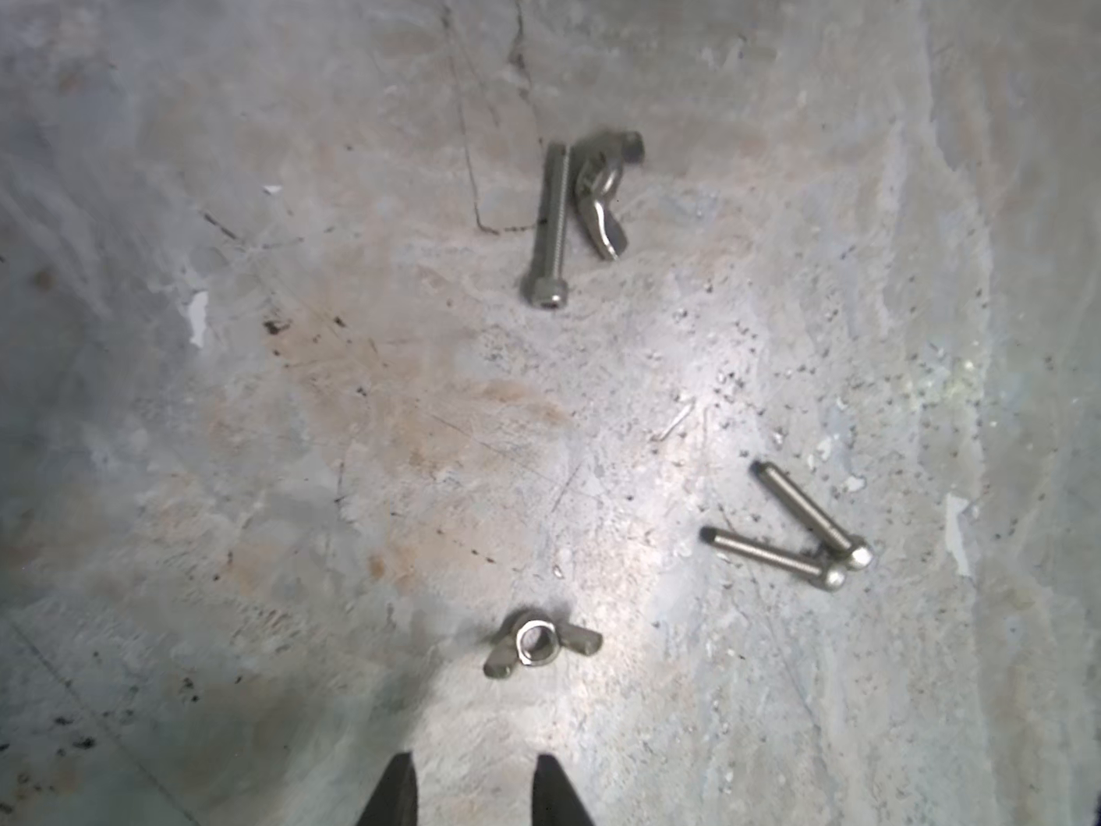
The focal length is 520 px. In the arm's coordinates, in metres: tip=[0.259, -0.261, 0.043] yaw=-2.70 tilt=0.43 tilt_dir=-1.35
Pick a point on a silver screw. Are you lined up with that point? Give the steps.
Silver screw: at (548, 291)
Where the gripper would land: (462, 671)
Error right in the image ≈ 0.020 m
Error up in the image ≈ 0.088 m
Image right, in the arm's axes = (cos(yaw), sin(yaw)) = (cos(-2.70), sin(-2.70)) = (-0.904, -0.427)
Image up, in the arm's axes = (-sin(yaw), cos(yaw)) = (0.427, -0.904)
Move = error right × image right + error up × image up = 0.020 × (-0.904, -0.427) + 0.088 × (0.427, -0.904) = (0.019, -0.088) m
Target = tip + move = (0.259, -0.261) + (0.019, -0.088) = (0.278, -0.349) m
Length of the move = √(0.019² + (-0.088)²) = 0.090 m
Lined up (within 0.02 m)? 0.090 ≥ 0.02, so no
